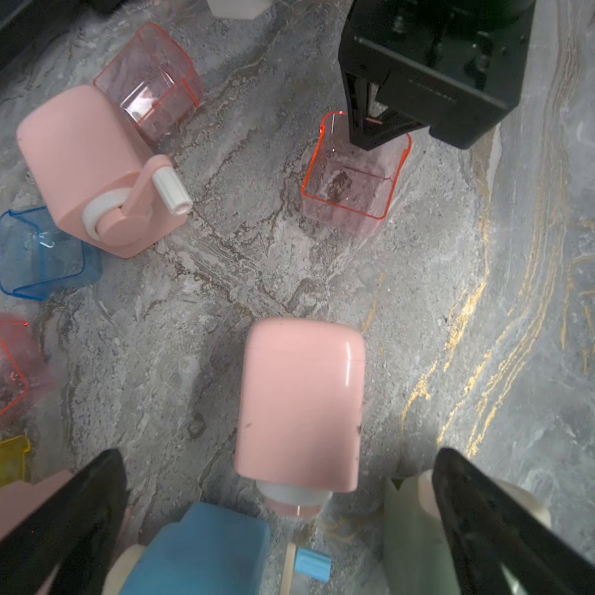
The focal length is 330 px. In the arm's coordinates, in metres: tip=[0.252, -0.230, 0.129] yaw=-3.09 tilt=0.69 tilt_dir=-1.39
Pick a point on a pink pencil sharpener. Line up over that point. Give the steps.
Pink pencil sharpener: at (301, 402)
Where the gripper would land: (292, 435)
Offset right in the picture ≈ 0.004 m
Offset up in the picture ≈ 0.012 m
Picture right, in the arm's axes = (cos(yaw), sin(yaw)) = (cos(-3.09), sin(-3.09)) = (-0.999, -0.052)
Picture up, in the arm's axes = (-sin(yaw), cos(yaw)) = (0.052, -0.999)
Move = offset right × picture right + offset up × picture up = 0.004 × (-0.999, -0.052) + 0.012 × (0.052, -0.999) = (-0.003, -0.012) m
Goal = tip + move = (0.252, -0.230) + (-0.003, -0.012) = (0.249, -0.242) m
Length of the move = √((-0.003)² + (-0.012)²) = 0.012 m
Lined up before the move (within 0.02 m)? 0.012 < 0.02, so yes
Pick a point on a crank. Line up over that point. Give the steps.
Crank: at (141, 193)
Where the gripper would land: (292, 435)
Offset right in the picture ≈ -0.073 m
Offset up in the picture ≈ 0.104 m
Picture right, in the arm's axes = (cos(yaw), sin(yaw)) = (cos(-3.09), sin(-3.09)) = (-0.999, -0.052)
Picture up, in the arm's axes = (-sin(yaw), cos(yaw)) = (0.052, -0.999)
Move = offset right × picture right + offset up × picture up = -0.073 × (-0.999, -0.052) + 0.104 × (0.052, -0.999) = (0.078, -0.100) m
Goal = tip + move = (0.252, -0.230) + (0.078, -0.100) = (0.330, -0.330) m
Length of the move = √(0.078² + (-0.100)²) = 0.127 m
Lined up before the move (within 0.02 m)? 0.127 ≥ 0.02, so no
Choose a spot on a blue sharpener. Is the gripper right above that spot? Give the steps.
Blue sharpener: at (204, 551)
Where the gripper would land: (292, 435)
Offset right in the picture ≈ -0.045 m
Offset up in the picture ≈ -0.054 m
Picture right, in the arm's axes = (cos(yaw), sin(yaw)) = (cos(-3.09), sin(-3.09)) = (-0.999, -0.052)
Picture up, in the arm's axes = (-sin(yaw), cos(yaw)) = (0.052, -0.999)
Move = offset right × picture right + offset up × picture up = -0.045 × (-0.999, -0.052) + (-0.054) × (0.052, -0.999) = (0.042, 0.056) m
Goal = tip + move = (0.252, -0.230) + (0.042, 0.056) = (0.294, -0.174) m
Length of the move = √(0.042² + 0.056²) = 0.070 m
Lined up (within 0.02 m)? 0.070 ≥ 0.02, so no
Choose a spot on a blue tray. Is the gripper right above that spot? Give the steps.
Blue tray: at (38, 258)
Where the gripper would land: (292, 435)
Offset right in the picture ≈ -0.190 m
Offset up in the picture ≈ 0.097 m
Picture right, in the arm's axes = (cos(yaw), sin(yaw)) = (cos(-3.09), sin(-3.09)) = (-0.999, -0.052)
Picture up, in the arm's axes = (-sin(yaw), cos(yaw)) = (0.052, -0.999)
Move = offset right × picture right + offset up × picture up = -0.190 × (-0.999, -0.052) + 0.097 × (0.052, -0.999) = (0.195, -0.087) m
Goal = tip + move = (0.252, -0.230) + (0.195, -0.087) = (0.447, -0.317) m
Length of the move = √(0.195² + (-0.087)²) = 0.214 m
Lined up (within 0.02 m)? 0.214 ≥ 0.02, so no
